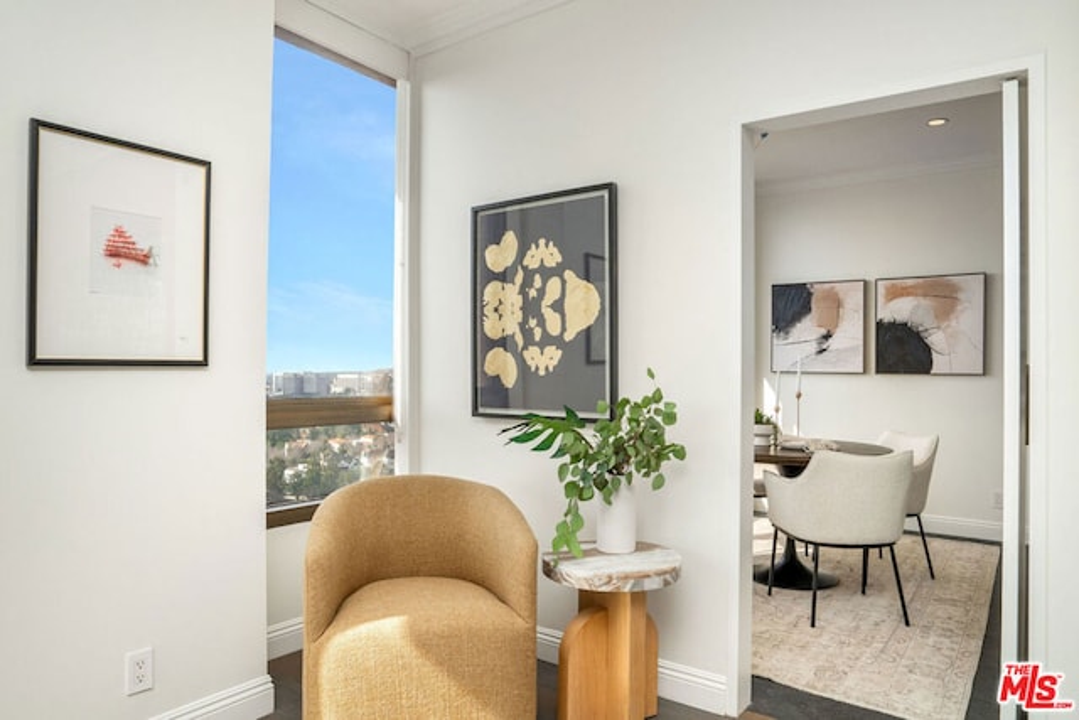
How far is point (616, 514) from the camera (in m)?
2.559
